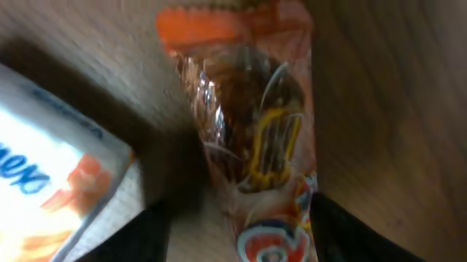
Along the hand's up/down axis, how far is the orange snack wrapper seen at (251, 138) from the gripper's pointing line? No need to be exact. In gripper coordinates, the vertical delta from the gripper's pointing axis to the orange snack wrapper seen at (251, 138) is 4 cm up.
